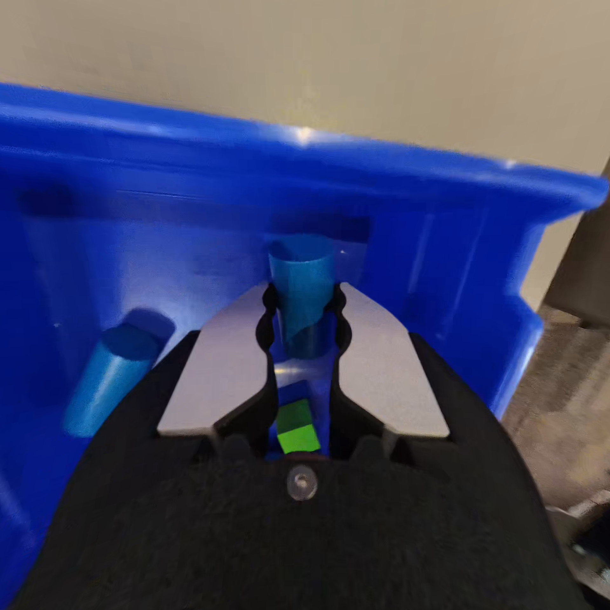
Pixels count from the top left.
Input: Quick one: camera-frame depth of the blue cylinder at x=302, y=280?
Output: I'd say 0.111 metres.
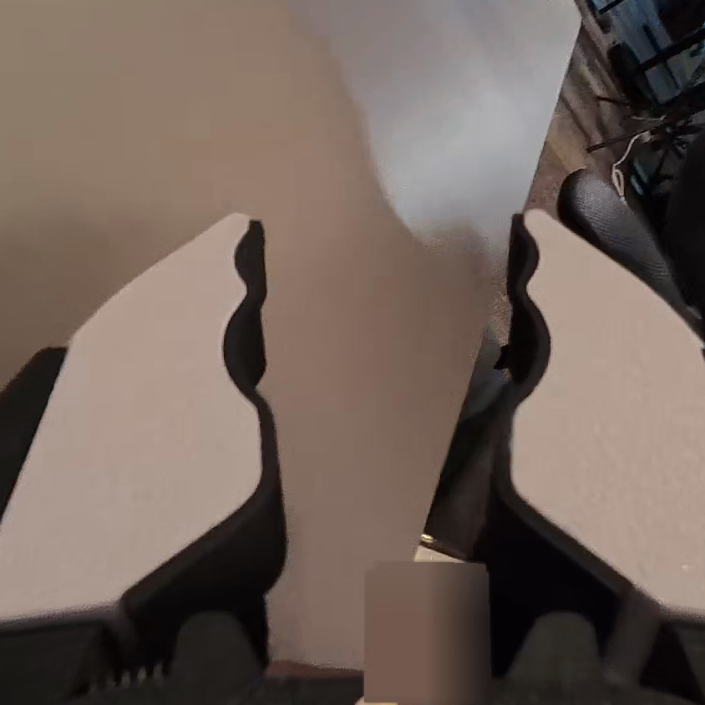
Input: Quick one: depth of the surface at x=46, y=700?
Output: I'd say 0.061 metres.
